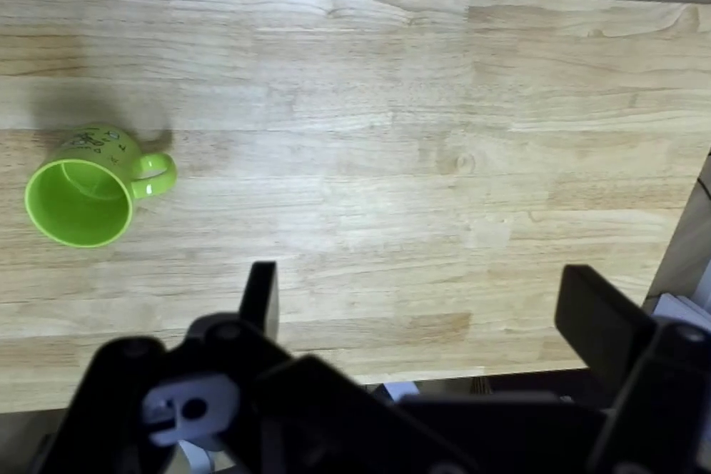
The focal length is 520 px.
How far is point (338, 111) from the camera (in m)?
0.541
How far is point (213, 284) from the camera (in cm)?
62.3
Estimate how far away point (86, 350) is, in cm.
64.4
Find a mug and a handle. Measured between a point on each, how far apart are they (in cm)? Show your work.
Mug: at (77, 208), depth: about 50.6 cm
Handle: at (156, 162), depth: about 50.7 cm
Offset across the image: about 8.9 cm
Depth offset = 50.7 - 50.6 = 0.1 cm
Straight-line distance = sqrt(offset across the image^2 + depth offset^2) = sqrt(8.9^2 + 0.1^2) = 8.9 cm
